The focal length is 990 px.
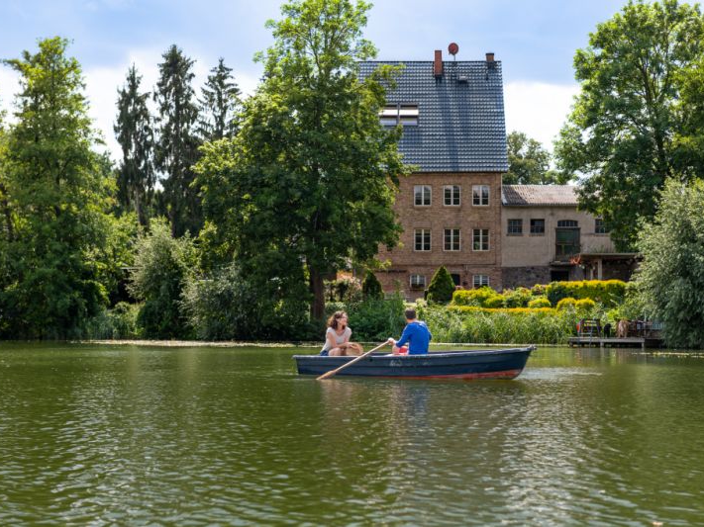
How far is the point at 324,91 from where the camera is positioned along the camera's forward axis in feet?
143

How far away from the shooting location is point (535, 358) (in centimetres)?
3112

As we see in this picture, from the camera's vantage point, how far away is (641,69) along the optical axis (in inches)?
1922

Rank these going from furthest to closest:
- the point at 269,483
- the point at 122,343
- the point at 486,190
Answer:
the point at 486,190 > the point at 122,343 > the point at 269,483

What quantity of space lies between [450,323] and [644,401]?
23199 millimetres

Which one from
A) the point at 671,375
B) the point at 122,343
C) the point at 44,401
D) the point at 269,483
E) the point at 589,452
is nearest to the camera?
the point at 269,483

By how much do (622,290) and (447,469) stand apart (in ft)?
124

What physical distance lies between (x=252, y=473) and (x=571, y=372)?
1584 cm

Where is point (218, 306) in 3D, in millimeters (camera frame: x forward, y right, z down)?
(43032, -5777, 1840)

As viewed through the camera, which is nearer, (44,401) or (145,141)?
(44,401)

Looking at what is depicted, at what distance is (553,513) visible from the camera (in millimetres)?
8833

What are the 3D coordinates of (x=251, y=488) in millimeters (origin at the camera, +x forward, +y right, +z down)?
(9986, -1013, 2266)

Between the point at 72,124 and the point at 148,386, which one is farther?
the point at 72,124

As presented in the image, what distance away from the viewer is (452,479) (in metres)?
10.4

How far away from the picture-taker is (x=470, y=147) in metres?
63.8

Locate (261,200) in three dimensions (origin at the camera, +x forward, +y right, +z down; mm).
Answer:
(42001, -3803, -2676)

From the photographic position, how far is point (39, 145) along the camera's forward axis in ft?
157

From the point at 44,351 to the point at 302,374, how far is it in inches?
639

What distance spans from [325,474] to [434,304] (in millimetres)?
36369

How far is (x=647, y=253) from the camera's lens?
1543 inches

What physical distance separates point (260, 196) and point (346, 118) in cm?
520

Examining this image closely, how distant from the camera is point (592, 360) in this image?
30561 mm
